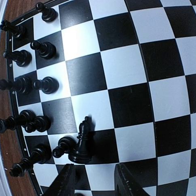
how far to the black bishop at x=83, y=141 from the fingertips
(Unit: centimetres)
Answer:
about 2.7 cm
